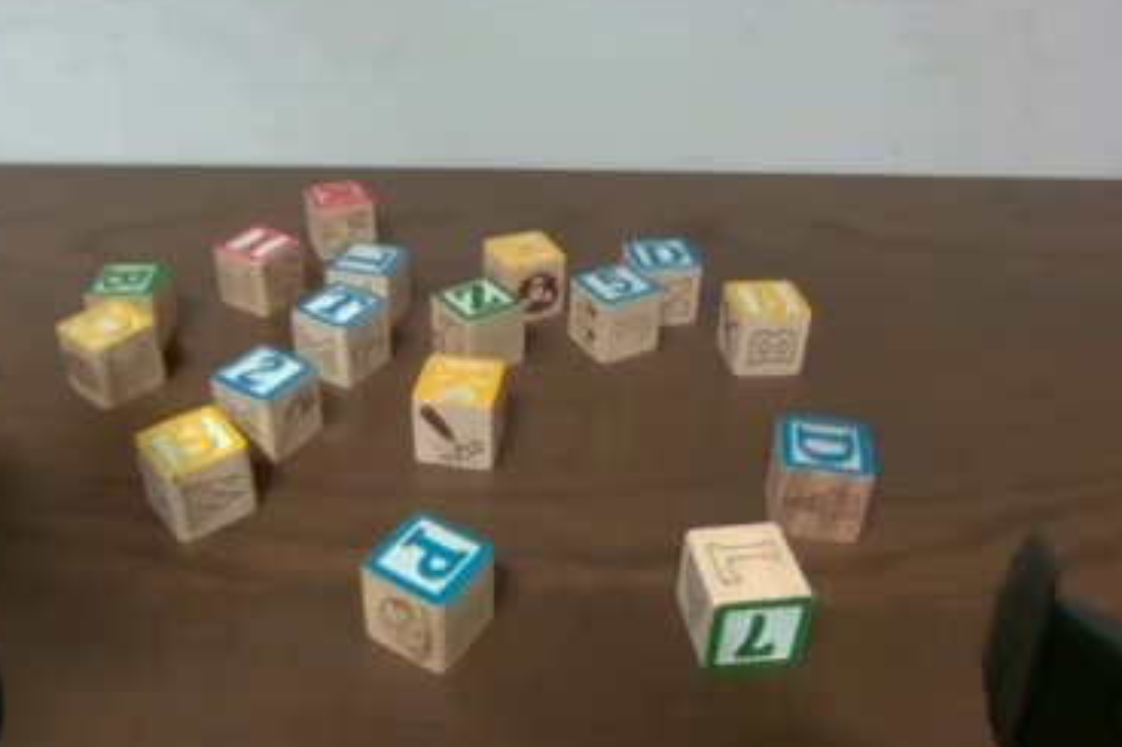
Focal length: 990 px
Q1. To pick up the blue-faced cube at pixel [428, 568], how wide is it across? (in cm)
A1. 4.2 centimetres

